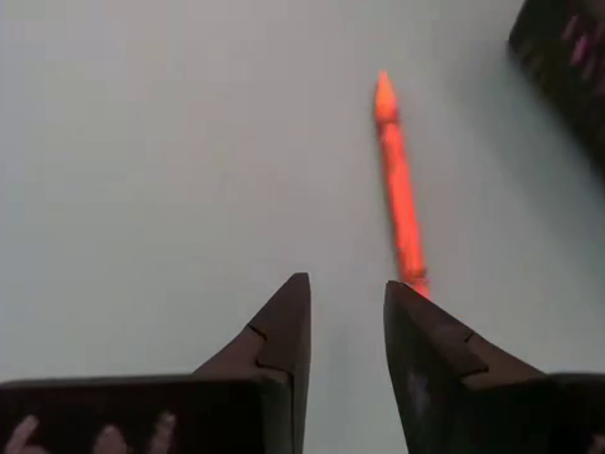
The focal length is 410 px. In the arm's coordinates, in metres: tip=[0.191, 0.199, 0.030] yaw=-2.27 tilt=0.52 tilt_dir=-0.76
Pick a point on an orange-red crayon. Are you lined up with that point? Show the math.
Orange-red crayon: at (387, 114)
Going straight down, the gripper lands at: (337, 298)
Offset right in the picture: about 0.019 m
Offset up in the picture: about 0.069 m
Picture right, in the arm's axes = (cos(yaw), sin(yaw)) = (cos(-2.27), sin(-2.27)) = (-0.644, -0.765)
Picture up, in the arm's axes = (-sin(yaw), cos(yaw)) = (0.765, -0.644)
Move = offset right * picture right + offset up * picture up = 0.019 * (-0.644, -0.765) + 0.069 * (0.765, -0.644) = (0.041, -0.059) m
Goal = tip + move = (0.191, 0.199) + (0.041, -0.059) = (0.232, 0.140) m
Length of the move = sqrt(0.041^2 + (-0.059)^2) = 0.072 m
Lined up (within 0.02 m)? 0.072 >= 0.02, so no
